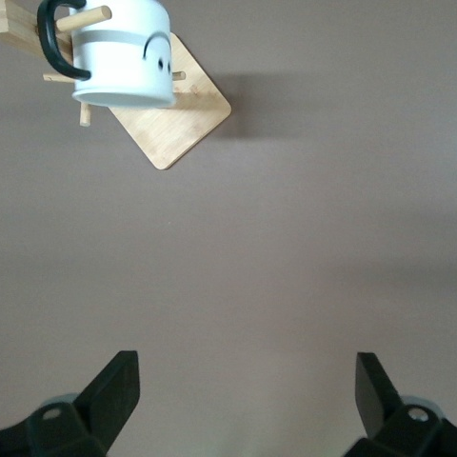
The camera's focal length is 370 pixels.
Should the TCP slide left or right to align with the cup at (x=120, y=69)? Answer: Left, that's it.
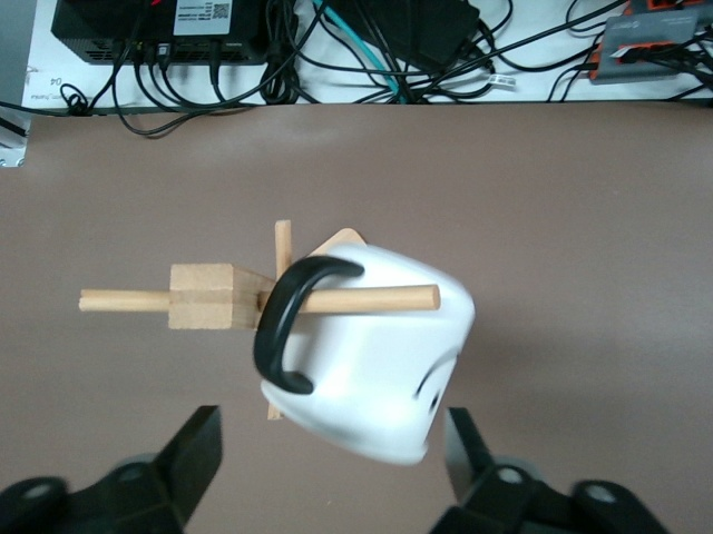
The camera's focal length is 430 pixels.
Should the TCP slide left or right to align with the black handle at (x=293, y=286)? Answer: Left, that's it.
